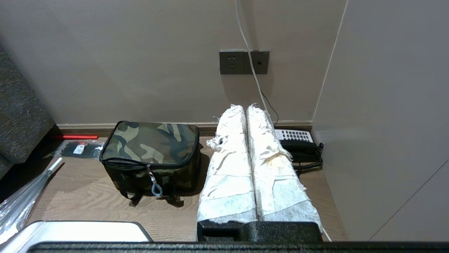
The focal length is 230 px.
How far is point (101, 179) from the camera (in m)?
0.897
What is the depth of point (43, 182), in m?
0.872
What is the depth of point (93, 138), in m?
1.050
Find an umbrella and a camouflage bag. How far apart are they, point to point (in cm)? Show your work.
Umbrella: at (16, 206), depth ≈ 77.5 cm
Camouflage bag: at (150, 157), depth ≈ 75.0 cm
Offset in the image plane ≈ 50.4 cm
Depth offset = 77.5 - 75.0 = 2.5 cm
Straight-line distance = sqrt(offset in the image plane^2 + depth offset^2) = sqrt(50.4^2 + 2.5^2) = 50.5 cm
